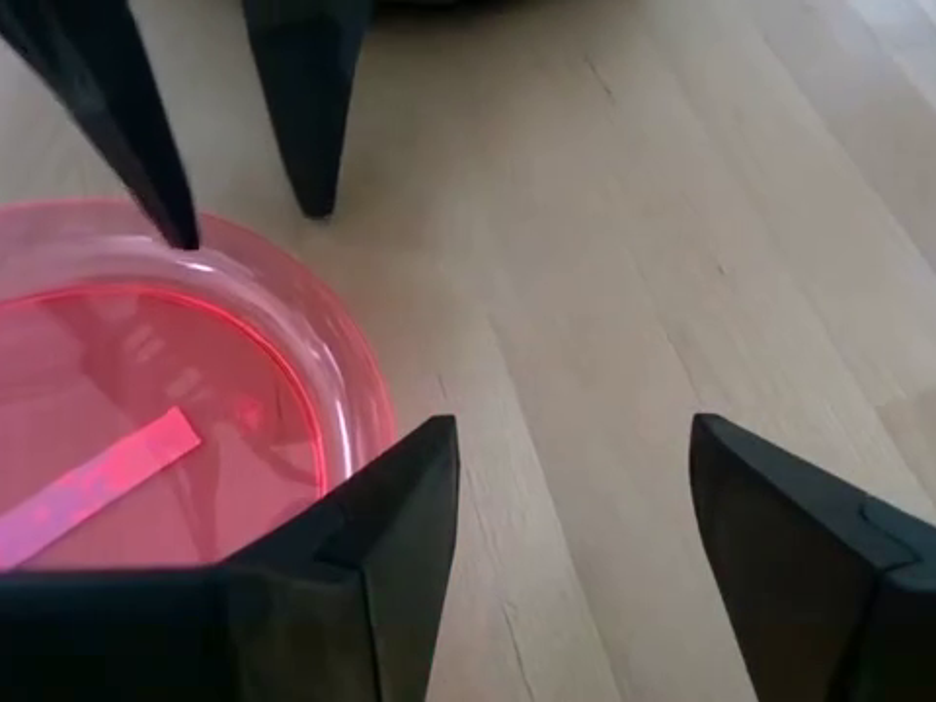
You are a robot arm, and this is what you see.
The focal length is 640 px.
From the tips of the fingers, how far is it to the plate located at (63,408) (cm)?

12.3 cm.

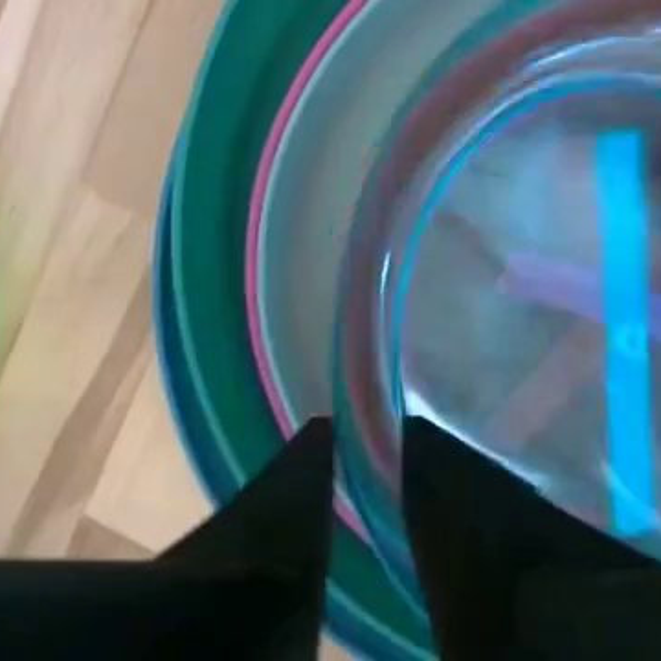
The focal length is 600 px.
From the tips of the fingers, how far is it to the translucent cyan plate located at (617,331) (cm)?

9.1 cm.

